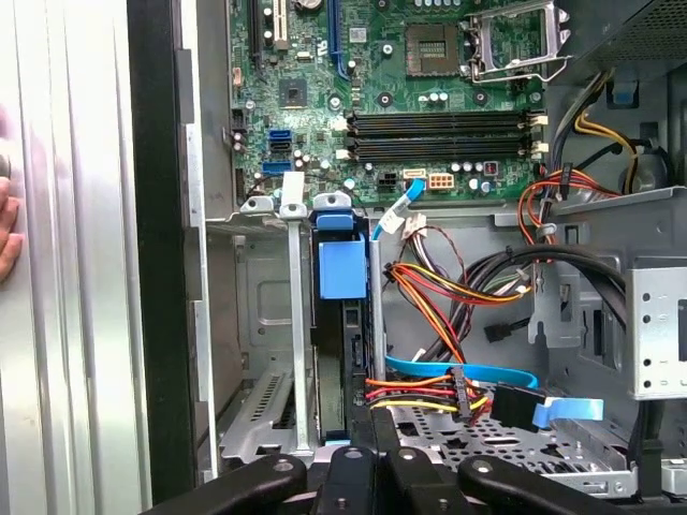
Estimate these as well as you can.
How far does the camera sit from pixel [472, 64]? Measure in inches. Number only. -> 12.9
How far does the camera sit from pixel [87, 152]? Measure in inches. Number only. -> 13.8
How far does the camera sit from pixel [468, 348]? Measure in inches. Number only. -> 14.0
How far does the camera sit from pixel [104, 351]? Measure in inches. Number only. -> 14.0
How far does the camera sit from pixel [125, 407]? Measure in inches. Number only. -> 14.1
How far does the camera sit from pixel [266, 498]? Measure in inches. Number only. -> 3.8
